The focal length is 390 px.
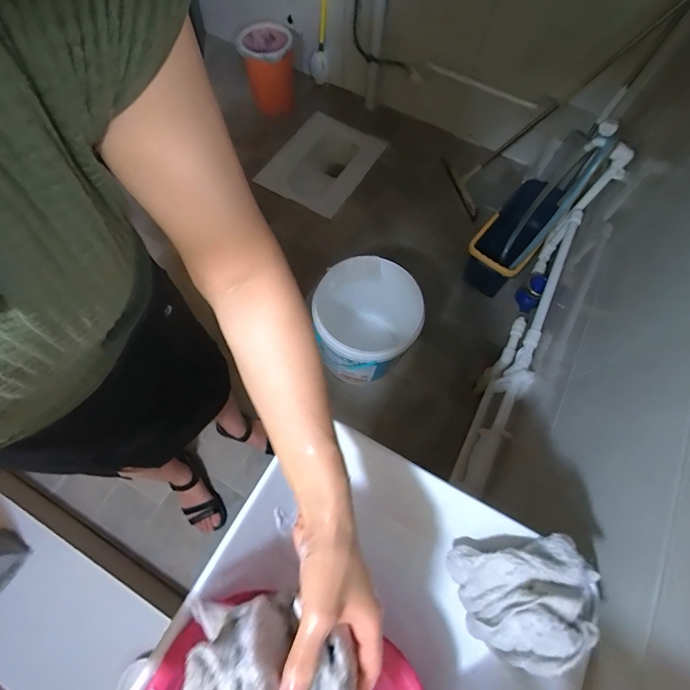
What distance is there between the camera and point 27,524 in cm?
98.9

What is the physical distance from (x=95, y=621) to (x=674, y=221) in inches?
66.55

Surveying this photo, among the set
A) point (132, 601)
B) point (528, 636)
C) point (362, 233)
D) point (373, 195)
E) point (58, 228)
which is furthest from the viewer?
point (373, 195)

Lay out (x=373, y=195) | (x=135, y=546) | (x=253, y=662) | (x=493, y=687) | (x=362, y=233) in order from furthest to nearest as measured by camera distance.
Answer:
(x=373, y=195), (x=362, y=233), (x=135, y=546), (x=493, y=687), (x=253, y=662)

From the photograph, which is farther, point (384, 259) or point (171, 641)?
point (384, 259)

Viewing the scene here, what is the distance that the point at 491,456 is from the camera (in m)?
0.897

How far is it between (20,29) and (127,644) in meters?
1.158

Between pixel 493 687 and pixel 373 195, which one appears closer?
pixel 493 687

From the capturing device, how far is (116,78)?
0.549ft

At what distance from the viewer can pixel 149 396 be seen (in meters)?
0.647

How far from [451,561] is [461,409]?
2.829ft

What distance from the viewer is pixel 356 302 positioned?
1335 millimetres

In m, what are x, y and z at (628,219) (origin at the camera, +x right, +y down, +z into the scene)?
(0.816, -0.360, 1.113)

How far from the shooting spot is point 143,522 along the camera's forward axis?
1147 millimetres

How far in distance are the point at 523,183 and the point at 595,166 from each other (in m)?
0.496

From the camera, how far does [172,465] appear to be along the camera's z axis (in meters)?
1.064

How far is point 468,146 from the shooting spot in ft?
5.621

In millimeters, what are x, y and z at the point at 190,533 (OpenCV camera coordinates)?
(-457, 558, 1143)

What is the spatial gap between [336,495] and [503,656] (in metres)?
0.290

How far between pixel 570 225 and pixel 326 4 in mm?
1265

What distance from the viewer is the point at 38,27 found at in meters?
0.140

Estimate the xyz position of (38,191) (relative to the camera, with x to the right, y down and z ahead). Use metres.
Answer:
(-0.140, -0.070, 0.177)

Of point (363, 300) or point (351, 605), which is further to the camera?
point (363, 300)
